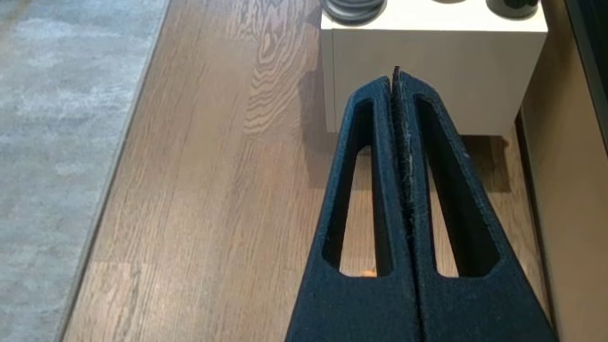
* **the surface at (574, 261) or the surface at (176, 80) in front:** The surface at (574, 261).
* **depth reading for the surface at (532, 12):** 94 centimetres.
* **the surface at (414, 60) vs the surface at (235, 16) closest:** The surface at (414, 60).
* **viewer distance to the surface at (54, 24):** 157 centimetres.
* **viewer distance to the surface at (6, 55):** 152 centimetres.
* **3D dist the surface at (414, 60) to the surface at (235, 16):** 71 centimetres.
